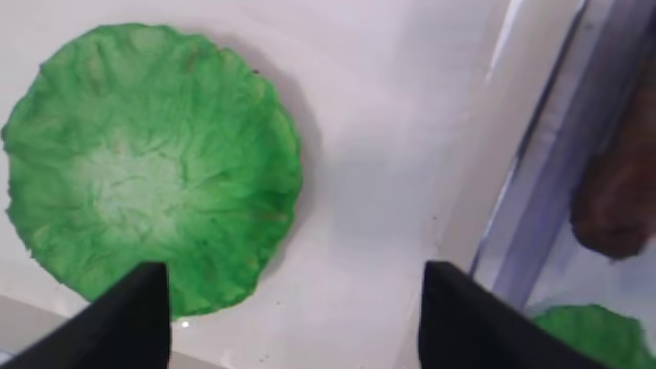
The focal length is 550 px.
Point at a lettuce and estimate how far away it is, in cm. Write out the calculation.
Pixel: (152, 161)
Opposite edges: (2, 137), (296, 198)
Apparent size = √((296 - 2)² + (198 - 137)²) = 300 px
Actual size ≈ 11.9 cm
Depth = focal length · actual size / apparent size = 550 · 11.9 / 300 = 21.8 cm
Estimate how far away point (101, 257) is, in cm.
22.9
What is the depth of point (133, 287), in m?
0.103
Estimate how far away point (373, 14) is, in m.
0.215
